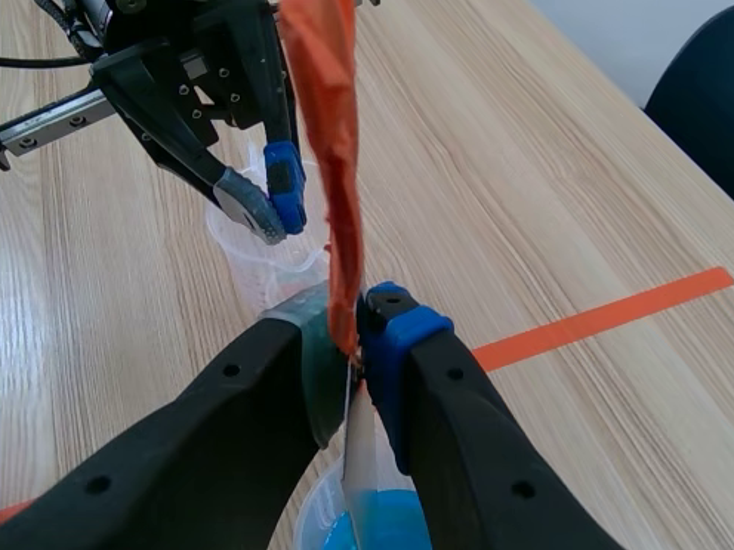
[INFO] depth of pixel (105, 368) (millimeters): 409
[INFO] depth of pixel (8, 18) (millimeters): 694
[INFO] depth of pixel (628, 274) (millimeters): 447
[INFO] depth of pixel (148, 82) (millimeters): 247
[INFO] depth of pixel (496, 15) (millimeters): 695
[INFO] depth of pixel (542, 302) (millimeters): 433
